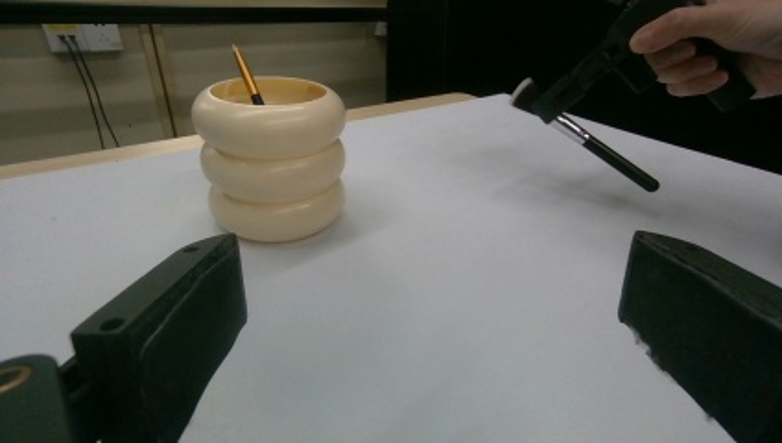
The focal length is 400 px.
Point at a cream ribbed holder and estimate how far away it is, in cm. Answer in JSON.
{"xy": [272, 152], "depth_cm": 25.0}
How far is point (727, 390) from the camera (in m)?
0.065
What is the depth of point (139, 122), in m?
1.327
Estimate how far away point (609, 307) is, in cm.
25.9
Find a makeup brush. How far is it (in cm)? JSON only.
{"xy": [524, 96], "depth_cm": 36.7}
